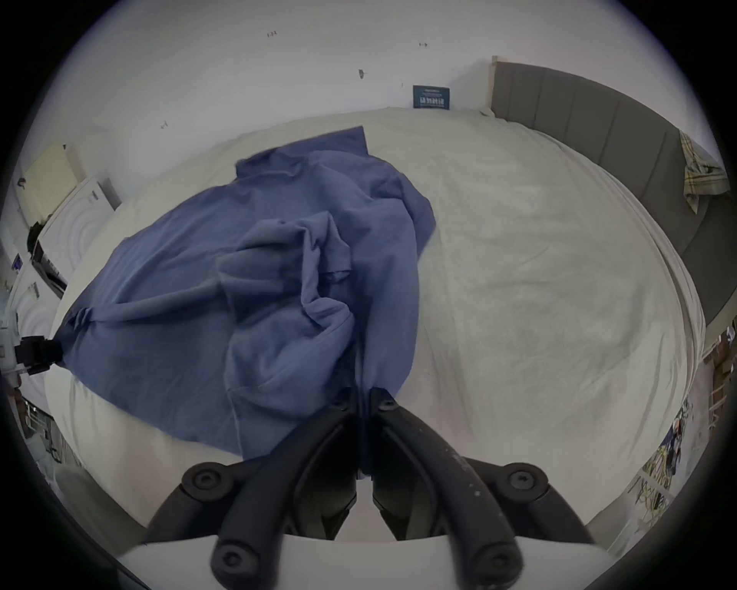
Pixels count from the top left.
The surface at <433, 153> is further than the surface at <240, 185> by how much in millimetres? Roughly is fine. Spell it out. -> fifty-five millimetres
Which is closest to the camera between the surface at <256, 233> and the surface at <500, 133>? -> the surface at <256, 233>
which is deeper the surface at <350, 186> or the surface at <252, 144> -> the surface at <252, 144>
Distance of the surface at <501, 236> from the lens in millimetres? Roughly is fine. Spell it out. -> one hundred ninety millimetres
